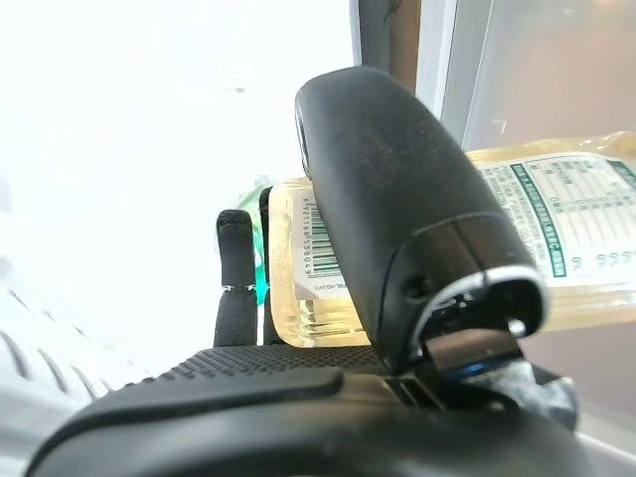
What's the as-the-crow-flies distance from point (360, 59) to point (603, 128), in mm?
=> Looks like 218 mm.
How far is point (560, 121) from me, looking through this camera, in mm?
=> Close to 223 mm.
distance camera point (360, 59)
Measure in mm.
=> Looks like 318 mm.
What's the depth of point (603, 128) in this frame, in mm?
=> 209 mm from the camera.
